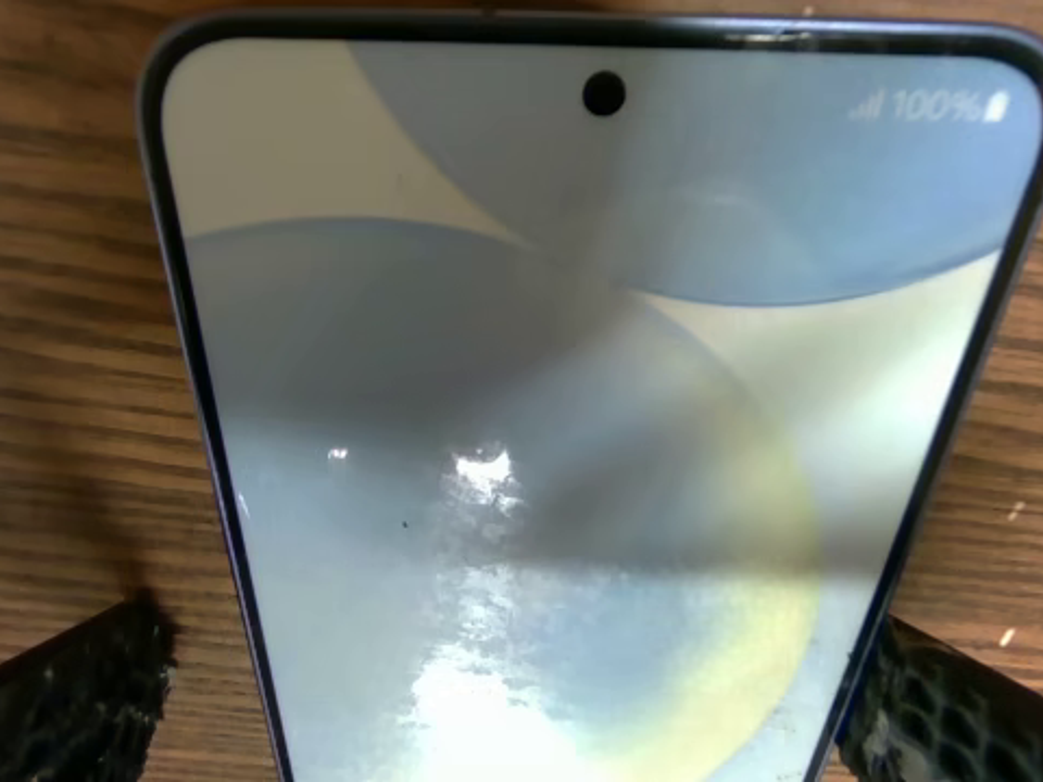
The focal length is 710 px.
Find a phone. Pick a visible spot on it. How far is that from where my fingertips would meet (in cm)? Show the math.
Where the fingertips would meet: at (500, 643), depth ≈ 9.5 cm
Phone: at (596, 257), depth ≈ 6.2 cm
Ahead = object depth - fingertip depth = 6.2 - 9.5 = -3.3 cm
Right of the fingertips ≈ 0.9 cm
Down from the fingertips ≈ -4.6 cm
Straight-line distance = √(ahead² + right² + down²) = √((-3.3)² + 0.9² + (-4.6)²) = 5.7 cm
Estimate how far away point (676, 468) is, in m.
0.073
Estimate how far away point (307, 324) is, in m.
0.065
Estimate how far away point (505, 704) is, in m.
0.091
